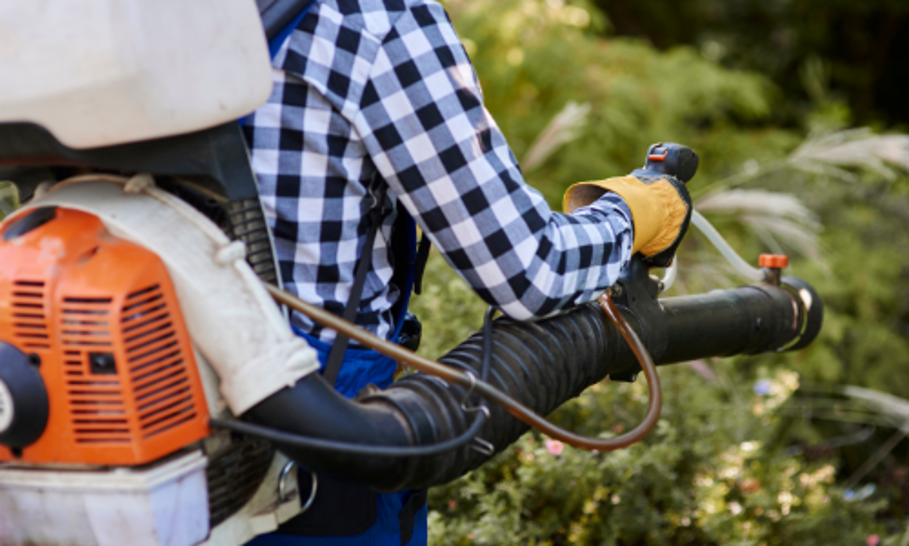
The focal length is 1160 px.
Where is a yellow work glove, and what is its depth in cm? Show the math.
Pixel: (648, 201)
Endpoints: (566, 193), (689, 204)
Apparent size = sqrt((689 - 566)^2 + (204 - 193)^2) = 123 px
True size ≈ 15.1 cm
Depth = focal length * true size / apparent size = 1160 * 15.1 / 123 = 142.4 cm
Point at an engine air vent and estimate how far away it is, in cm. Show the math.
Pixel: (155, 363)
Endpoints: (140, 290), (168, 428)
Apparent size = sqrt((168 - 140)^2 + (428 - 290)^2) = 141 px
True size ≈ 12.6 cm
Depth = focal length * true size / apparent size = 1160 * 12.6 / 141 = 103.7 cm
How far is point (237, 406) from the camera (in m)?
1.079
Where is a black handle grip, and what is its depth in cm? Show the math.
Pixel: (669, 161)
Endpoints: (633, 173), (697, 161)
Apparent size = sqrt((697 - 633)^2 + (173 - 161)^2) = 65 px
True size ≈ 8.3 cm
Depth = focal length * true size / apparent size = 1160 * 8.3 / 65 = 148.1 cm
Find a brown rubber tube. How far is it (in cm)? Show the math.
Pixel: (491, 390)
Endpoints: (269, 292), (659, 412)
Apparent size = sqrt((659 - 269)^2 + (412 - 292)^2) = 408 px
True size ≈ 40.0 cm
Depth = focal length * true size / apparent size = 1160 * 40.0 / 408 = 113.7 cm
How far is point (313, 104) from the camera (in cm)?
114.9
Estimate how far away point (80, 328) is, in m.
1.017
